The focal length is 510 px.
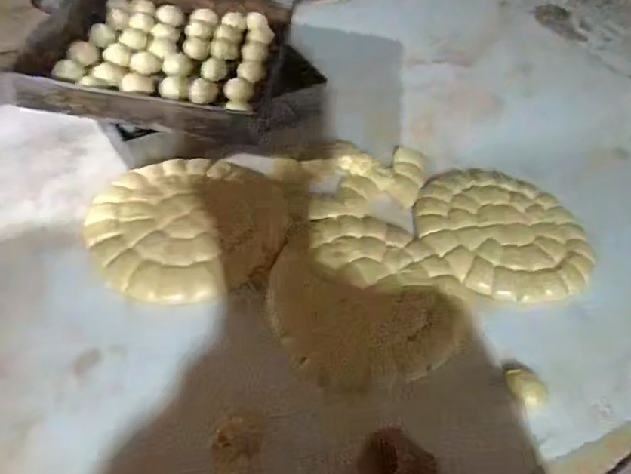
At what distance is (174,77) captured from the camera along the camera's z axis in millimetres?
920

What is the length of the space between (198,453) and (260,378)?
11.3cm

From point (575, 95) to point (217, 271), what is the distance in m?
1.024

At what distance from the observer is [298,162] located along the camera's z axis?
2.979 ft

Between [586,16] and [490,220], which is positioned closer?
[490,220]

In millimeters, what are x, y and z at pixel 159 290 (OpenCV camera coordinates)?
(-216, 75, 700)

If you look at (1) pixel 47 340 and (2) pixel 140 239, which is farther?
(2) pixel 140 239

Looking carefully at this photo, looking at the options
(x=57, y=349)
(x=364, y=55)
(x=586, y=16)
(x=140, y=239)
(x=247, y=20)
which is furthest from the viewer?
(x=586, y=16)

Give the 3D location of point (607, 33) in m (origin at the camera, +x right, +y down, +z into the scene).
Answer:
(0.801, -0.557, 1.385)

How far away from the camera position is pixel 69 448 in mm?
573

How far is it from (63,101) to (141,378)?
48.0cm

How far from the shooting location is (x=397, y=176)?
903 millimetres

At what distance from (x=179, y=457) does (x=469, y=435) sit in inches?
14.00

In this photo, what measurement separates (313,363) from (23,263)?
17.02 inches

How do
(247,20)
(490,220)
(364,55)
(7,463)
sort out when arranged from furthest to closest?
(364,55), (247,20), (490,220), (7,463)

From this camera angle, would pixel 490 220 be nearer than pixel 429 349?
No

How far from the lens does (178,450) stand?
55.5cm

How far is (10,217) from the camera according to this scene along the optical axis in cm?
76.0

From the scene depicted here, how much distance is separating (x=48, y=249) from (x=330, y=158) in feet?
1.596

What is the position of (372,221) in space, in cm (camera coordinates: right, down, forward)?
(9.3, -2.5, 82.3)

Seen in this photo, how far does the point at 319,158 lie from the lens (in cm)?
92.1

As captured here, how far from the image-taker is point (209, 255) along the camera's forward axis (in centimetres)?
73.3

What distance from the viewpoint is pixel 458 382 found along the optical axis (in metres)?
0.665
